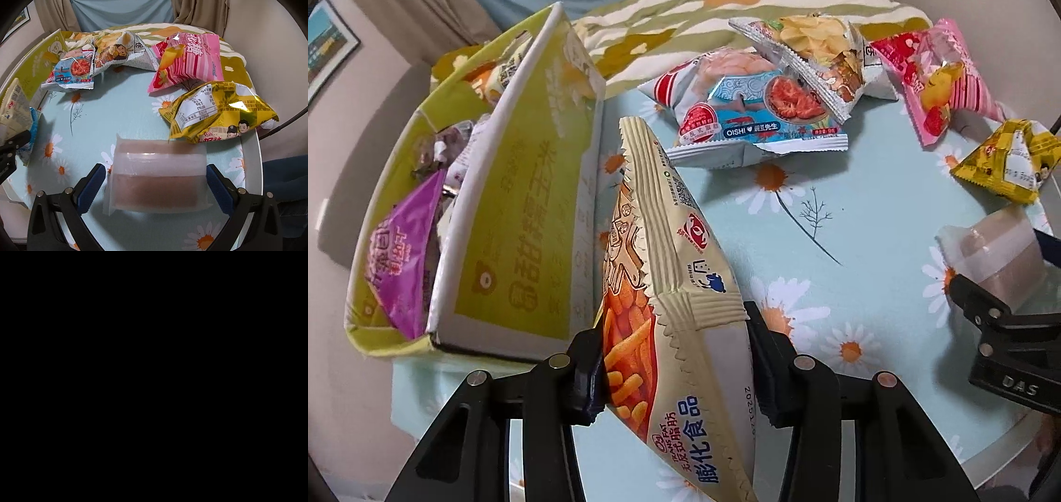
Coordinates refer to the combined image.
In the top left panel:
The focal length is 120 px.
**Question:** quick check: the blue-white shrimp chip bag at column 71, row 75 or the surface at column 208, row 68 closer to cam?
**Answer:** the surface at column 208, row 68

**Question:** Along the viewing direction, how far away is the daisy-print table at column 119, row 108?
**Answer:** 14.6 cm

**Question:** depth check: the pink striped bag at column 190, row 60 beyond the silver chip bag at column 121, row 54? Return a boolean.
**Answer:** false

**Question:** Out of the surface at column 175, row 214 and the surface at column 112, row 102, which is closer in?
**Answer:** the surface at column 175, row 214

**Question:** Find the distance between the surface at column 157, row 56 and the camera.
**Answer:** 15.4 cm

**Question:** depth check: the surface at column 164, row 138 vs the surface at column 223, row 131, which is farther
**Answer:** the surface at column 164, row 138

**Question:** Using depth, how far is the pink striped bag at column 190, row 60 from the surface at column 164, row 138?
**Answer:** 9.5 cm

